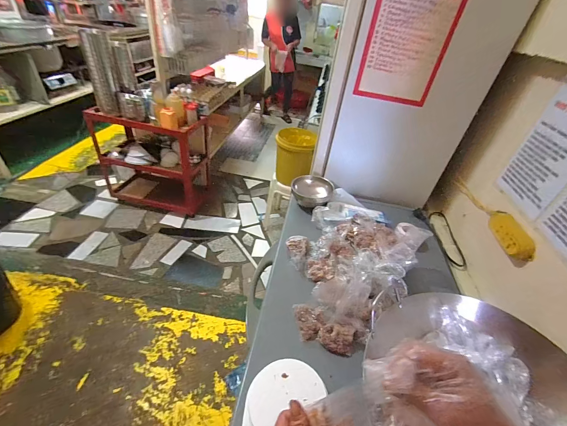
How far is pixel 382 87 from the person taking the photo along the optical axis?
2.956 ft

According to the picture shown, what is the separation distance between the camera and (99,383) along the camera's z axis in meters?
1.24

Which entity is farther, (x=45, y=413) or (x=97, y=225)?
(x=97, y=225)

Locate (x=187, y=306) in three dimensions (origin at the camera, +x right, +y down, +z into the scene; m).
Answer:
(-0.538, 0.532, 1.556)

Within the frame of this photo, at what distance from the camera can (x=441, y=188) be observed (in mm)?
1091

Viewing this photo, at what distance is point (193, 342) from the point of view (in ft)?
4.61

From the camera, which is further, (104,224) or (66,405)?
(104,224)

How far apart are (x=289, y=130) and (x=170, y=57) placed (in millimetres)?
975

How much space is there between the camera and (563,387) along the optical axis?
1.482 ft

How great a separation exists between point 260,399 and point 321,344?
171 mm

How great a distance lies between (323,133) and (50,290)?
1.73 metres

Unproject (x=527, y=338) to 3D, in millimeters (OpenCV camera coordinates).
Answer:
(477, 246, 501)

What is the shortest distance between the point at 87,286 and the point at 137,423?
0.87 metres

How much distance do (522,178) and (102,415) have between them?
173.3 centimetres

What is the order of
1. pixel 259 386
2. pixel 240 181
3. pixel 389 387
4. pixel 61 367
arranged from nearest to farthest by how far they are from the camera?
pixel 389 387
pixel 259 386
pixel 61 367
pixel 240 181

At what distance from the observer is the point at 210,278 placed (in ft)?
5.67

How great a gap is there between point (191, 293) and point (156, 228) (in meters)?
0.74

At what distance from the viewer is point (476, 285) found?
0.80 metres

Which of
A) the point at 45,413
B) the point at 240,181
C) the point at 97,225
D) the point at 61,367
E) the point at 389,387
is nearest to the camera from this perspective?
the point at 389,387

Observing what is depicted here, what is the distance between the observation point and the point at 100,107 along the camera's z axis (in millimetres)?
1889

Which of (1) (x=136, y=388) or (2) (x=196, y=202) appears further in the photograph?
(2) (x=196, y=202)

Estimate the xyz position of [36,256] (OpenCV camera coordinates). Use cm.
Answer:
(-156.6, 27.9, 181.7)

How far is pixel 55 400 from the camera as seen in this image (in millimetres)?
1180
